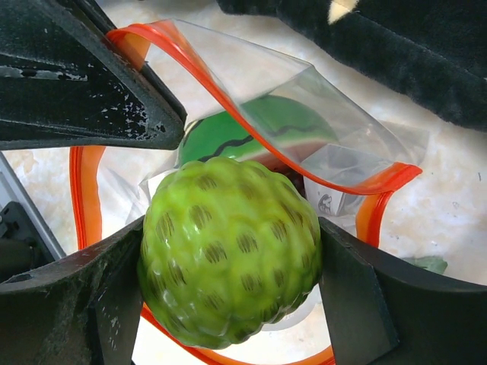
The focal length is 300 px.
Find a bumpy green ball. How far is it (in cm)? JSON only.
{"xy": [230, 260], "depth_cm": 9.4}
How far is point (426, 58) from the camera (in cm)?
21.5
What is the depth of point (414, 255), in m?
0.25
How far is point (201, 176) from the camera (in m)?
0.11
